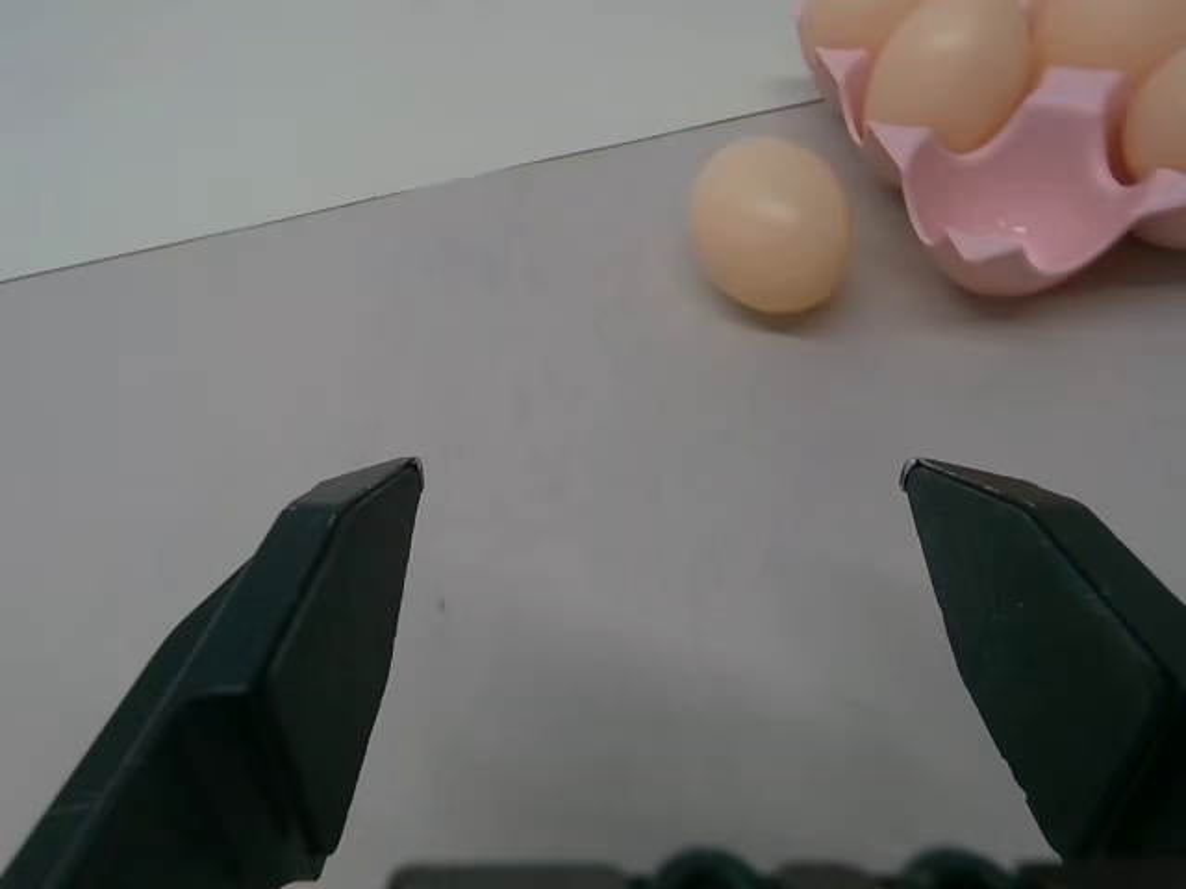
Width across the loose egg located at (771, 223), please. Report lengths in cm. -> 4 cm.
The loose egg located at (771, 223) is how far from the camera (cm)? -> 17 cm.
